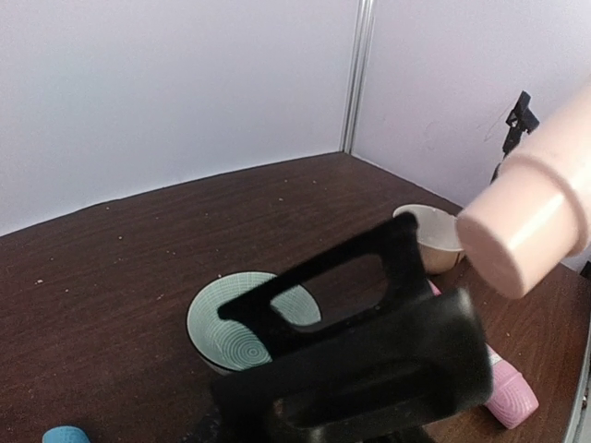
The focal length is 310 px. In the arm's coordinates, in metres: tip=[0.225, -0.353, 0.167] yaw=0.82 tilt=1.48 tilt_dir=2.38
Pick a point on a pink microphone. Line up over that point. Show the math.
Pink microphone: pixel (512, 403)
Going straight down, the gripper lands: below the picture
Offset right in the picture ≈ 0.193 m
Offset up in the picture ≈ 0.046 m
Picture right, in the arm's axes = (cos(yaw), sin(yaw)) = (cos(0.82), sin(0.82)) = (0.682, 0.731)
Picture up, in the arm's axes = (-sin(yaw), cos(yaw)) = (-0.731, 0.682)
Move = offset right × picture right + offset up × picture up = 0.193 × (0.682, 0.731) + 0.046 × (-0.731, 0.682) = (0.098, 0.172) m
Target = tip + move = (0.225, -0.353) + (0.098, 0.172) = (0.323, -0.181) m
Distance to move = √(0.098² + 0.172²) = 0.198 m
Already lined up (within 0.02 m)? 0.198 ≥ 0.02, so no
